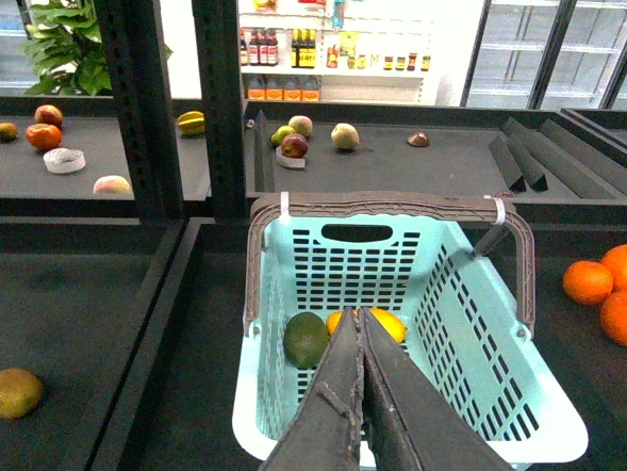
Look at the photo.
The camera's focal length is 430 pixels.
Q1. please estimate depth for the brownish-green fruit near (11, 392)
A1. approximately 0.519 metres

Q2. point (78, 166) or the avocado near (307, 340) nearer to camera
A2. the avocado near (307, 340)

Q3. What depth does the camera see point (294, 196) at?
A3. approximately 0.409 metres

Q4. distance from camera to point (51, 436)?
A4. approximately 0.507 metres

